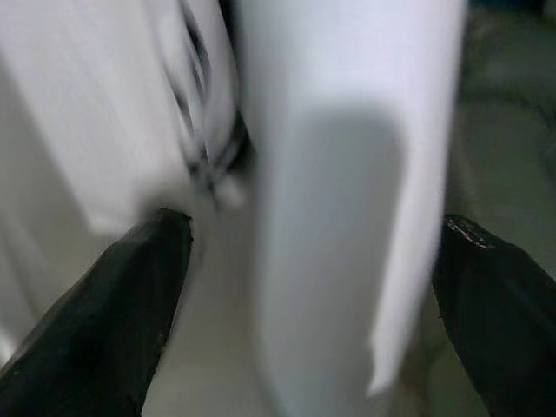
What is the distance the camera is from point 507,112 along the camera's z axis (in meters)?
0.843

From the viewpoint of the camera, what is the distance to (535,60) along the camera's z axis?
2.713 feet

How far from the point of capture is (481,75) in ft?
2.756

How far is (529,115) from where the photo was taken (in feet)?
2.778

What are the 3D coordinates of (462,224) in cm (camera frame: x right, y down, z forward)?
(4.4, 0.5, 8.3)

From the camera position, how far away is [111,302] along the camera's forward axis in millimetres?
62

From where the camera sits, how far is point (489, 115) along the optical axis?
0.842 m

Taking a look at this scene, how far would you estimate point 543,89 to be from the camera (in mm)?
831

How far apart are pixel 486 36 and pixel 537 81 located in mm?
166

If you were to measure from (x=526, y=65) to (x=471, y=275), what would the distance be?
99.4cm

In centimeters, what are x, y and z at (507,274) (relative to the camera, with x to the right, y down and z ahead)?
(4.6, 1.4, 6.9)

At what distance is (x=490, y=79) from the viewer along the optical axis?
83.7 cm

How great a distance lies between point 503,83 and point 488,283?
966mm

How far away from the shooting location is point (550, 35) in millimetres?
864

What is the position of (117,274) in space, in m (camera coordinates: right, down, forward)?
(-0.030, 0.013, 0.066)

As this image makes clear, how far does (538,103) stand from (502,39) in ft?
0.591
